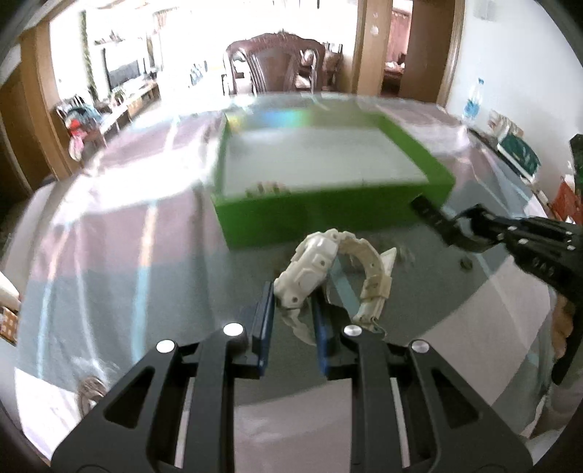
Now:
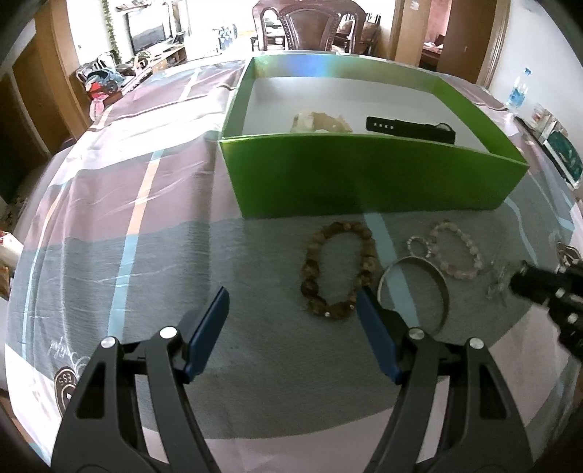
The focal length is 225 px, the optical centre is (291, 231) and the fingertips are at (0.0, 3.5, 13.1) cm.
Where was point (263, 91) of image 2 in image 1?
[237, 145]
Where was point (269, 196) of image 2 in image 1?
[250, 235]
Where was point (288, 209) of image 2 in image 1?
[265, 241]
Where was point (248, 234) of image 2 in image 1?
[235, 260]
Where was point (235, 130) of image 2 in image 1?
[219, 188]
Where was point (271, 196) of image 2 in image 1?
[251, 235]
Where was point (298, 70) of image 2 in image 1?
[266, 124]
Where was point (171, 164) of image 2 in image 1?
[167, 208]
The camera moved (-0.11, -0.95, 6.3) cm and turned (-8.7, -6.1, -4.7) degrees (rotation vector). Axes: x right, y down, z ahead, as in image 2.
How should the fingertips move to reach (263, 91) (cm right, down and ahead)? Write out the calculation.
In image 1: (237, 145)
Lens distortion: too large to triangulate
Estimated depth ≈ 25.5 cm
Right of the camera ≈ -3.8 cm
Down from the camera ≈ -18.6 cm
Offset = (right, down, depth) - fingertips = (-3.8, -18.6, 25.5) - (0.0, 3.5, 13.1) = (-3.8, -22.1, 12.4) cm
Is that point where the fingertips would close? no
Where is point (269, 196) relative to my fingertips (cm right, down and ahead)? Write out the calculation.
In image 1: (250, 235)
Lens distortion: small
Corrected for the turn = (250, 235) rotated by (8.7, 6.1, 4.7) degrees = (275, 198)
Disparity in x = 275 - 269 = 6 px, too small to triangulate
Estimated depth ≈ 14.9 cm
Right of the camera = (x - centre x) * depth / focal length = (269 - 291) * 14.9 / 225 = -1.5 cm
Down from the camera = (y - centre y) * depth / focal length = (196 - 231) * 14.9 / 225 = -2.3 cm
Offset = (right, down, depth) - fingertips = (-1.5, -2.3, 14.9) - (0.0, 3.5, 13.1) = (-1.5, -5.8, 1.8) cm
Is that point where the fingertips would close? no
